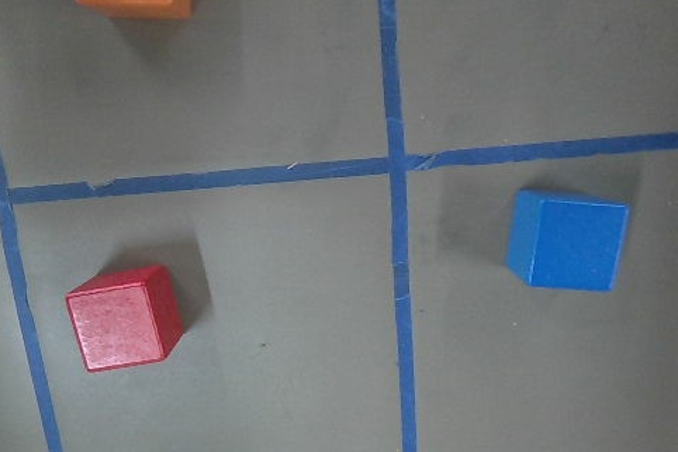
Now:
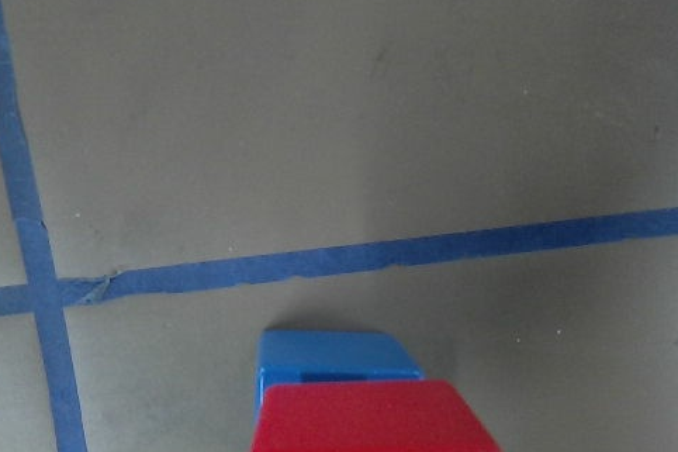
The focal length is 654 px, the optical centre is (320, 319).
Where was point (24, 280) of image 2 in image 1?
[386, 155]
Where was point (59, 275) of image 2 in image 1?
[406, 152]
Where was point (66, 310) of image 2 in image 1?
[408, 173]
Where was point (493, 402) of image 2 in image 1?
[650, 240]
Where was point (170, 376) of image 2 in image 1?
[461, 215]
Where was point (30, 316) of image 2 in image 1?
[387, 175]
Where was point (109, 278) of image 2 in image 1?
[434, 154]
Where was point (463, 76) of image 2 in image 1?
[654, 40]
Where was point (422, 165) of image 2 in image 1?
[624, 93]
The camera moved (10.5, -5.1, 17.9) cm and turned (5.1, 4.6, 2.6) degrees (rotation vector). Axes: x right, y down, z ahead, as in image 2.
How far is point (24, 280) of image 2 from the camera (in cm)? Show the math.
Match in image 1: (386, 155)
Lens distortion: small
Corrected for the turn = (386, 155) rotated by (-5.1, -4.6, -2.6) degrees = (327, 215)
Parallax in x = 327 - 24 = 303 px
Pixels from centre = 327 - 320 = 7 px
Depth = (focal length * move right - pixels from centre * move ahead) / parallax = (654 * 10.5 - 7 * 17.9) / 303 = (6867 - 125.3) / 303 = 6741.7 / 303 = 22.2 cm
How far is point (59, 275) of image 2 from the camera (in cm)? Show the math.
Match in image 1: (406, 152)
Lens distortion: small
Corrected for the turn = (406, 152) rotated by (-5.1, -4.6, -2.6) degrees = (346, 211)
Parallax in x = 346 - 59 = 287 px
Pixels from centre = 346 - 320 = 26 px
Depth = (focal length * move right - pixels from centre * move ahead) / parallax = (654 * 10.5 - 26 * 17.9) / 287 = (6867 - 465.4) / 287 = 6401.6 / 287 = 22.3 cm
